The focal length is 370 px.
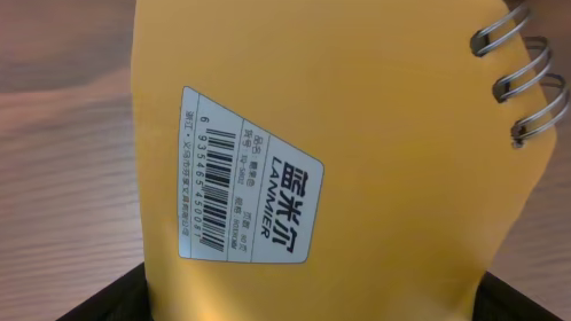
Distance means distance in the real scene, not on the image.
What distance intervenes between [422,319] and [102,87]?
114mm

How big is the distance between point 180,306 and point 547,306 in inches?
6.00

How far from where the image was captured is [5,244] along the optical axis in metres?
0.158

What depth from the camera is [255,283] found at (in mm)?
75

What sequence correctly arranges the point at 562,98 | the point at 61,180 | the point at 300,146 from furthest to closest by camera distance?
the point at 61,180 > the point at 562,98 > the point at 300,146

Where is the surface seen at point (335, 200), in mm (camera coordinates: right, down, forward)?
(9, 7, 67)

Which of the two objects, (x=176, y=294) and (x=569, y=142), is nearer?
(x=176, y=294)

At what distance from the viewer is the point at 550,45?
10.4 centimetres

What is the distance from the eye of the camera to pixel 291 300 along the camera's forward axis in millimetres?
76

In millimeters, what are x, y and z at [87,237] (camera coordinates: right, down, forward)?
(-79, 31, 153)

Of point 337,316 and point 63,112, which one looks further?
point 63,112

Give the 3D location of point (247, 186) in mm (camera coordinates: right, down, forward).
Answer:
(-7, 5, 67)

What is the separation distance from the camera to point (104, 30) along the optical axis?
11.4 cm

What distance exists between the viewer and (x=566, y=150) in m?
0.118

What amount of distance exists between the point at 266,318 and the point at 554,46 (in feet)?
0.359

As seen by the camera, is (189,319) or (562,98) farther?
(562,98)

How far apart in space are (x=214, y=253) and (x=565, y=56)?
0.113m

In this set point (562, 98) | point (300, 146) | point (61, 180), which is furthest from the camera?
point (61, 180)

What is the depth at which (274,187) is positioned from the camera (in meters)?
0.067

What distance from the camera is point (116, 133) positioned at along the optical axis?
0.130m

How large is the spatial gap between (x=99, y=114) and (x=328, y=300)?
0.098 m

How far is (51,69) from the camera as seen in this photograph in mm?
121

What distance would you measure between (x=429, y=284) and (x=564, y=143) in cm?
8.2
